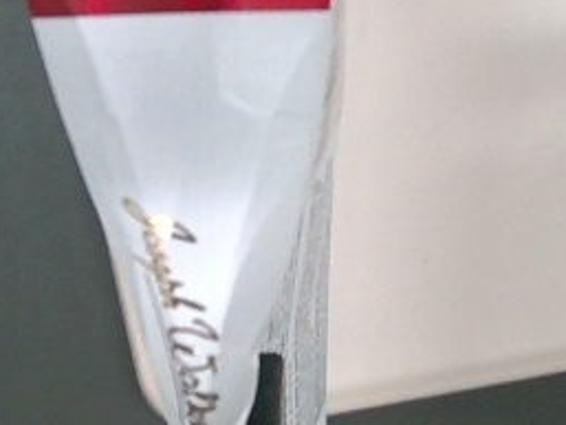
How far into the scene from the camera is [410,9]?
352mm

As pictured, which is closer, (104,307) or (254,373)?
(254,373)

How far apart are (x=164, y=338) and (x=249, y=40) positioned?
4.4 centimetres

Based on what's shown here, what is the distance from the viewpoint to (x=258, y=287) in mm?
125

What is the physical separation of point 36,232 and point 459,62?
19.8 centimetres

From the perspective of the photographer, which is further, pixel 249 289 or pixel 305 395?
pixel 305 395

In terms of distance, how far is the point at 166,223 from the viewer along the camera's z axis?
121 mm

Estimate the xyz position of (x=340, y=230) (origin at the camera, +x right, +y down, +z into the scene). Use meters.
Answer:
(0.025, 0.007, 0.380)

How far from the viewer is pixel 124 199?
0.399ft

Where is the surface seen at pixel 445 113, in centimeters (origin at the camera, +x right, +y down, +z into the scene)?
(7.1, -4.3, 36.7)

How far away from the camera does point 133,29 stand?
0.385 feet

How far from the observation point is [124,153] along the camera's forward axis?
0.121m

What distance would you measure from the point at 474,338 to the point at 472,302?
17 millimetres

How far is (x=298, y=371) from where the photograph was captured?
0.573ft

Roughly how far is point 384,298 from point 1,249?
0.171 m

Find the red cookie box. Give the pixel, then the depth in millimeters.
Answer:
[190, 109], 119 millimeters

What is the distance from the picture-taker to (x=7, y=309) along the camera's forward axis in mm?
388

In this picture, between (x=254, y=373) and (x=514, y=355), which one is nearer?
(x=254, y=373)
